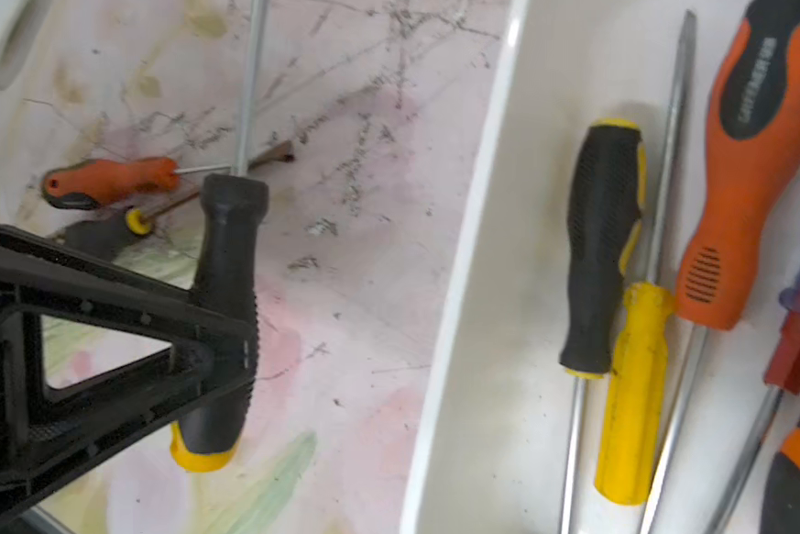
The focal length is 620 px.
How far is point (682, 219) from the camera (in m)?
0.22
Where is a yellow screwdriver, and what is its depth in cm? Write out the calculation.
Position in the image: (638, 364)
Opposite edges: (619, 504), (695, 16)
Size in the image = √((695 − 619)² + (504 − 16)²) = 494 px
Real size ≈ 16.2 cm
Depth = focal length × real size / size in the image = 620 × 16.2 / 494 = 20.3 cm
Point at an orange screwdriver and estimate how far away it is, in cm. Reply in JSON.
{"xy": [766, 96], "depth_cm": 18.6}
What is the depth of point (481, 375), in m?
0.20
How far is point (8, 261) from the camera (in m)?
0.15
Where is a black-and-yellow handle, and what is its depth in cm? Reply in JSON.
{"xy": [608, 192], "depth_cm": 21.0}
